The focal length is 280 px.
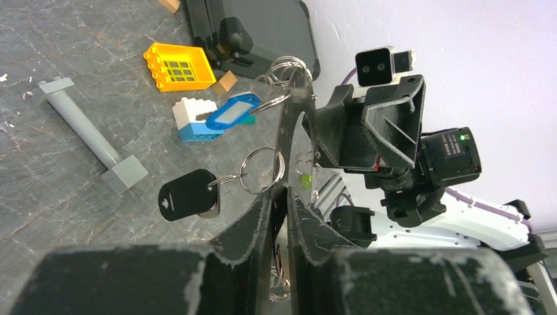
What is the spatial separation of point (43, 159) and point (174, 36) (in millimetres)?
304

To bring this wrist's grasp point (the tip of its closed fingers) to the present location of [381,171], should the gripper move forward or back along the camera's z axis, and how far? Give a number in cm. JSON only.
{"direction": "forward", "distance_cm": 14.2}

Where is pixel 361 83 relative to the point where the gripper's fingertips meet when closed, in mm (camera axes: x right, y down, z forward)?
(98, -110, 195)

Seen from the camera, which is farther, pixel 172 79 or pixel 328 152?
pixel 172 79

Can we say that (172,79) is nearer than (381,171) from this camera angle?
No

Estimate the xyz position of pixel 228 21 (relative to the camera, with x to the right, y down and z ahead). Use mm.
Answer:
(-91, -228, 472)

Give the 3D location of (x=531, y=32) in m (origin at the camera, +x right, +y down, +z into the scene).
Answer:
(0.497, -0.252, 0.563)

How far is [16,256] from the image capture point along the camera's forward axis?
251 mm

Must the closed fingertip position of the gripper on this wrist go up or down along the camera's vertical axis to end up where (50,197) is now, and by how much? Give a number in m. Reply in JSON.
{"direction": "down", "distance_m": 0.021}

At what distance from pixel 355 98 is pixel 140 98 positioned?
296 mm

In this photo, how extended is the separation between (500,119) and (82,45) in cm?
79.3

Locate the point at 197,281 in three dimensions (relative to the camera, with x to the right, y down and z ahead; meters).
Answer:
(-0.010, 0.015, 0.034)

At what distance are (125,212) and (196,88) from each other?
0.238 metres

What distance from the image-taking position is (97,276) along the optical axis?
0.032 metres

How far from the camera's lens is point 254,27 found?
522mm

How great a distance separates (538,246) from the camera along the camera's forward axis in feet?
1.379

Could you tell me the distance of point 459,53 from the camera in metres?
0.627

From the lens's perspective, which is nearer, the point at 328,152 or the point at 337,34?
the point at 328,152

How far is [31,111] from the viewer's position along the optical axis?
295 millimetres

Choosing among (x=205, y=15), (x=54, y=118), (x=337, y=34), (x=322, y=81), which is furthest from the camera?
(x=322, y=81)

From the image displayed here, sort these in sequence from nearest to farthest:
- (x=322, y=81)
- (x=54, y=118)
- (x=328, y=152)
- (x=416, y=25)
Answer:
(x=328, y=152)
(x=54, y=118)
(x=416, y=25)
(x=322, y=81)

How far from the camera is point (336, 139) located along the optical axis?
28.6cm

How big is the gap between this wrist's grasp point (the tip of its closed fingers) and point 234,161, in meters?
0.374

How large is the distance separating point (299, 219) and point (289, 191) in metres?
0.039

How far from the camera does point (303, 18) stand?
70.8 centimetres

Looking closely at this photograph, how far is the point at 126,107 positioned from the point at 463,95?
2.247 ft

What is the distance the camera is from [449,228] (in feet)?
1.439
